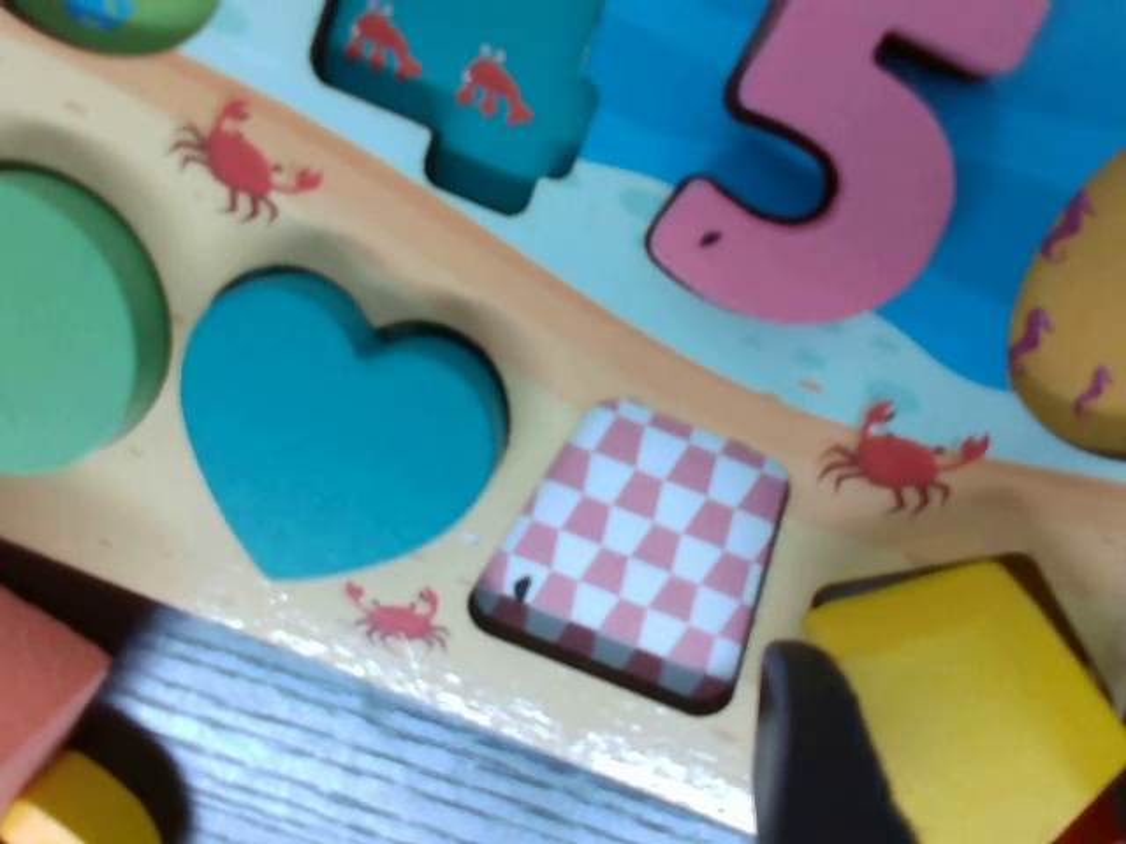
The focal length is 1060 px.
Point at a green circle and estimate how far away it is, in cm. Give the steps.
Position in the image: (71, 317)
Endpoints: (84, 192), (84, 456)
Size in the image = 456 - 192 = 264 px
True size ~ 2.3 cm
Depth = focal length * true size / size in the image = 1060 * 2.3 / 264 = 9.2 cm
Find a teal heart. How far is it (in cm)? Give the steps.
Position in the image: (336, 417)
Endpoints: (181, 378), (471, 502)
Size in the image = sqrt((471 - 181)**2 + (502 - 378)**2) = 315 px
True size ~ 2.8 cm
Depth = focal length * true size / size in the image = 1060 * 2.8 / 315 = 9.4 cm
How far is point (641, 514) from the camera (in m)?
0.101
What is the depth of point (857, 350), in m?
0.090
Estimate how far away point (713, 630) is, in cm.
10.3
